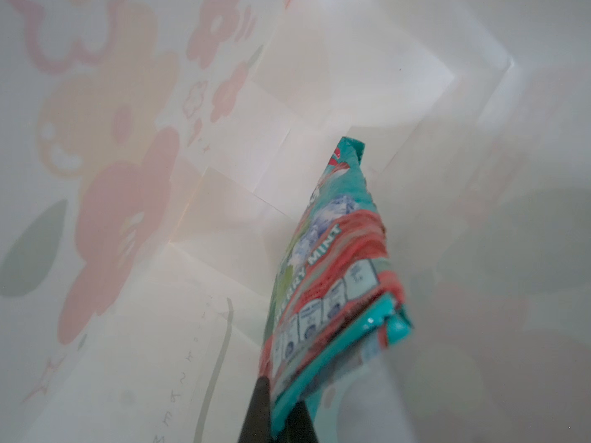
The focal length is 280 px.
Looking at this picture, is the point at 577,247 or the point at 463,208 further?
the point at 463,208

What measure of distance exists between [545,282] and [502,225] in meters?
0.032

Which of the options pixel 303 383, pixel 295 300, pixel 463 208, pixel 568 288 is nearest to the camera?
pixel 303 383

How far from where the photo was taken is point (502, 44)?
0.175 metres

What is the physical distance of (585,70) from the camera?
0.497 feet

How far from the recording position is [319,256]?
10.8 cm

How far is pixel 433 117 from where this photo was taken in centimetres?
19.3

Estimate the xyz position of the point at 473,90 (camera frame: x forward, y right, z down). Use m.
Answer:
(0.181, 0.107, -0.074)

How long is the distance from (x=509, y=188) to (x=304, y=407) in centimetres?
15.7

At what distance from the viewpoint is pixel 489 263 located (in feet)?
0.535

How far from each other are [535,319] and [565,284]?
0.068 feet

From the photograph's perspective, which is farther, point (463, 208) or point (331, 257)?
point (463, 208)

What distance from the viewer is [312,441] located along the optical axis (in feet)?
0.210

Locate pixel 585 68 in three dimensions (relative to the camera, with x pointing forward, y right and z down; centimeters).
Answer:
(15.2, 14.2, -7.0)

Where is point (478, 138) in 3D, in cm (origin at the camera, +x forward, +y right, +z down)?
(17.5, 10.7, -4.5)

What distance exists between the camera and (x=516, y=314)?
0.501 ft

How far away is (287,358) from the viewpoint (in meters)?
0.093

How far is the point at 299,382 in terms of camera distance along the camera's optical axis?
8.3cm

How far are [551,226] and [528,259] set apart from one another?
0.72 inches

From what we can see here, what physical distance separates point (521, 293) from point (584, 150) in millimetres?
71

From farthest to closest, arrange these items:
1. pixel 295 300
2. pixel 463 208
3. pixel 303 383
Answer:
1. pixel 463 208
2. pixel 295 300
3. pixel 303 383

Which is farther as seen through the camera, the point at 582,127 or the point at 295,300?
the point at 582,127
